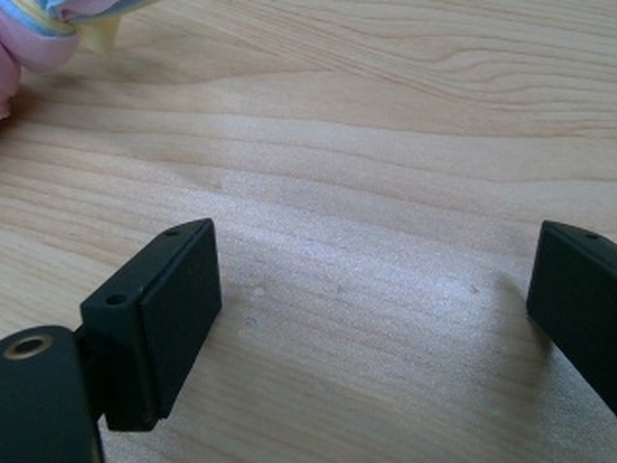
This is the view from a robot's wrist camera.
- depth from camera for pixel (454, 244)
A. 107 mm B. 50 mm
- A
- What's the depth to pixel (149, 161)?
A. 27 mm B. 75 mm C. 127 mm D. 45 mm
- C
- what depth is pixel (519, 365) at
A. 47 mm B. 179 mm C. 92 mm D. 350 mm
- C
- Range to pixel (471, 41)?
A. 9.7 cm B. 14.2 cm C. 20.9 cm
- B
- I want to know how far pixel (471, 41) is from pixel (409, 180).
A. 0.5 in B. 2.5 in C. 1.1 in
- B
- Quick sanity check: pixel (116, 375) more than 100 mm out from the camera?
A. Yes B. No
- B
